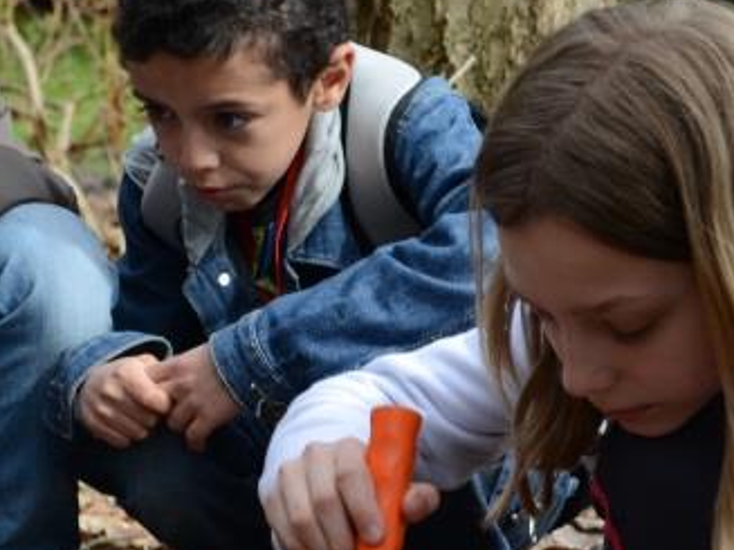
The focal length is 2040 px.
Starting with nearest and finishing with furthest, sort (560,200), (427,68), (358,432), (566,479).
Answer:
(560,200) < (358,432) < (566,479) < (427,68)

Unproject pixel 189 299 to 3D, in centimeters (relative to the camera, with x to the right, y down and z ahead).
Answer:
(-28, 4, 318)

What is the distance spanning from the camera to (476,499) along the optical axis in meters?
3.00

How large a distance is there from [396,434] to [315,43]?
2.75ft

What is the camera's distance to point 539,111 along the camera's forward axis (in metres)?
2.17

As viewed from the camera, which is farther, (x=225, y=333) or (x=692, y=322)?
(x=225, y=333)

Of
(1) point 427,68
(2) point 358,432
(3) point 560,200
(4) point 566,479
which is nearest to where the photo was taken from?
(3) point 560,200

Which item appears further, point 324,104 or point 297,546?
point 324,104

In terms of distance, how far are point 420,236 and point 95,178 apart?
194 inches

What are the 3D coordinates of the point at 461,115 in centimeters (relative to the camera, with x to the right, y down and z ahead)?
(14, -24, 312)

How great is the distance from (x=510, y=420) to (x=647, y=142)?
0.60 m

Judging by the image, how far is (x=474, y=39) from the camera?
4163 millimetres

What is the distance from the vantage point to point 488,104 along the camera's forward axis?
419 cm

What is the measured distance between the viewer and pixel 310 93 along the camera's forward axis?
307 cm

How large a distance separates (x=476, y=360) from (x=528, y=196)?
52 cm

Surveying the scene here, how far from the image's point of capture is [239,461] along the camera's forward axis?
310cm

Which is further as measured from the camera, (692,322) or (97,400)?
(97,400)

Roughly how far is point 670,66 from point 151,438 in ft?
4.00

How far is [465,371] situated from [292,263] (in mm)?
573

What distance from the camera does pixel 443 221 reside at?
2.97 m

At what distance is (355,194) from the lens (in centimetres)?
311

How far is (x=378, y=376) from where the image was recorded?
2.64 metres

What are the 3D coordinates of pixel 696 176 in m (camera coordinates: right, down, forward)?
(0.33, -0.10, 2.07)
